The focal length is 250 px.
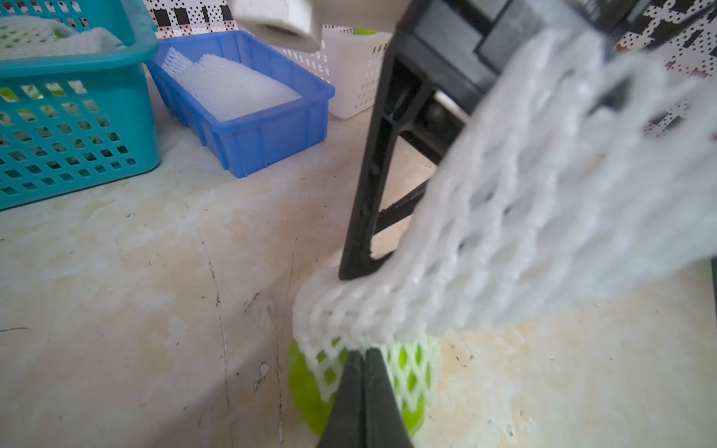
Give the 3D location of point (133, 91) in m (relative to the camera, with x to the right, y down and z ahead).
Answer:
(-0.169, -0.090, 0.186)

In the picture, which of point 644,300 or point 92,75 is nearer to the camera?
point 92,75

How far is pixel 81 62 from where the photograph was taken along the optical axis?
5.88 inches

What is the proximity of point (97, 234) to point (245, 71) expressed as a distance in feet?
0.708

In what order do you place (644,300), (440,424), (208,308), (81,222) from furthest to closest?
1. (644,300)
2. (81,222)
3. (208,308)
4. (440,424)

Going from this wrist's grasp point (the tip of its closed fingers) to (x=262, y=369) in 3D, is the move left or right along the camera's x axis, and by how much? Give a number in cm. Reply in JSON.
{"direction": "left", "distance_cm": 6.3}

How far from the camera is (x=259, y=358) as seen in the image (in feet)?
0.528

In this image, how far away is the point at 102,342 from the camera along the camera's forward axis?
155 millimetres

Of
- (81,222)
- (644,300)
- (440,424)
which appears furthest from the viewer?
(644,300)

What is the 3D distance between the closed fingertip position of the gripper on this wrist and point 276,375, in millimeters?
90

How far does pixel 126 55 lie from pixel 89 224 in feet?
0.424

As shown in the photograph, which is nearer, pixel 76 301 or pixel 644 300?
pixel 76 301

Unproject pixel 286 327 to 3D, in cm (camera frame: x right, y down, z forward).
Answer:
(-5.3, 6.9, 17.5)

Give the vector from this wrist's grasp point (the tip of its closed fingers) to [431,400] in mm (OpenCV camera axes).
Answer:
(43, 56, 64)

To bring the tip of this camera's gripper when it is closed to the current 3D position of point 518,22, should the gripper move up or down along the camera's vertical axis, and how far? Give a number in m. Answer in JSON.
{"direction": "up", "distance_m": 0.092}

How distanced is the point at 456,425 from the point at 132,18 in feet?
1.200

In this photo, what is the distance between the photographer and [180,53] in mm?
301

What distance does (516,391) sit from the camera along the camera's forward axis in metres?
0.170

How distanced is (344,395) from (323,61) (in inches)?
11.77

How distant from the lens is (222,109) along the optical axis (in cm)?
23.5

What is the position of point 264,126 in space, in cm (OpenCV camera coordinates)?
(-9.2, -8.4, 23.6)

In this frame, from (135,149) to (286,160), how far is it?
0.129 meters

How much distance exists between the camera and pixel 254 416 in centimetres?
14.3

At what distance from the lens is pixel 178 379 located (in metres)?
0.149

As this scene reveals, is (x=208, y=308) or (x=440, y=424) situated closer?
(x=440, y=424)

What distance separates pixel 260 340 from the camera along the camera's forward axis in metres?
0.168

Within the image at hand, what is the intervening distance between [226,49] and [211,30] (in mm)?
211
